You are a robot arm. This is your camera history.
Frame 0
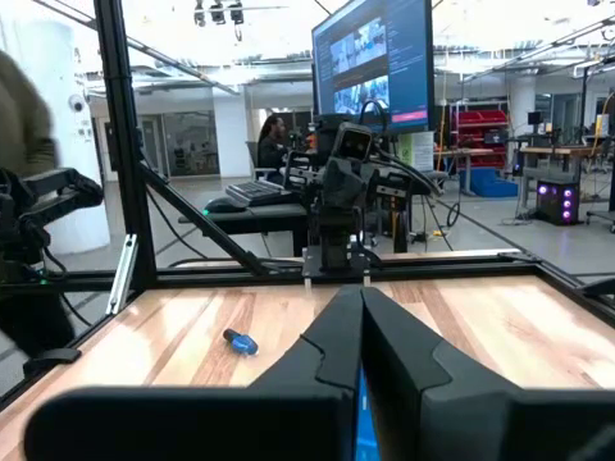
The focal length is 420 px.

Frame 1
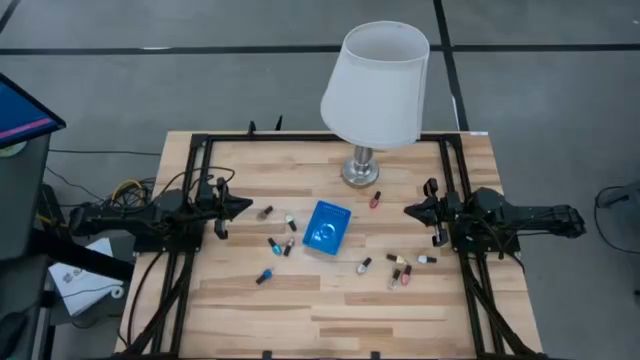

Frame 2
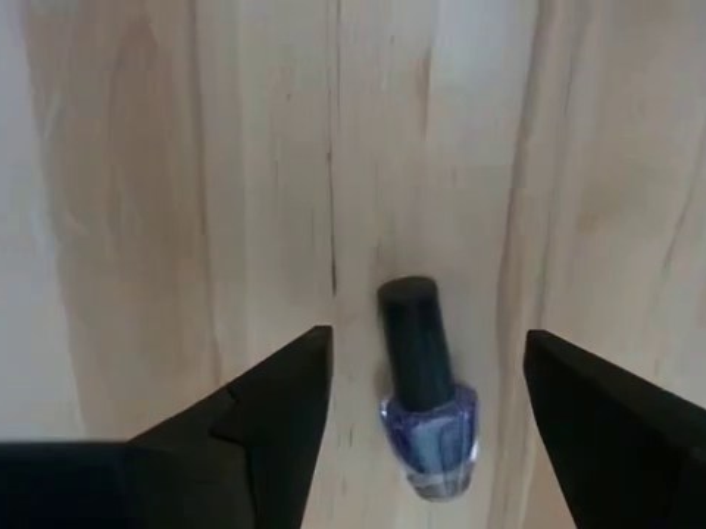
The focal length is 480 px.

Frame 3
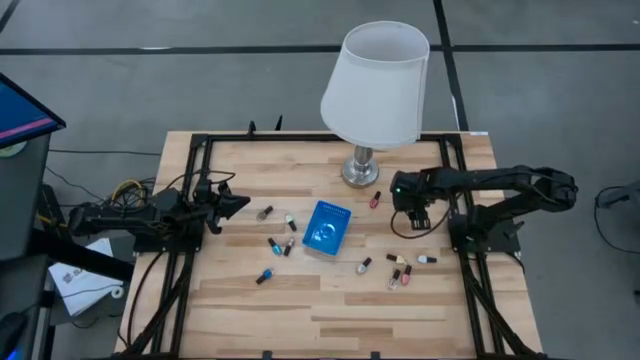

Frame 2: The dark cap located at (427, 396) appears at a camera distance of 0.4 feet.
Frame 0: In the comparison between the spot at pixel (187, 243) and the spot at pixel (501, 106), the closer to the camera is the spot at pixel (187, 243).
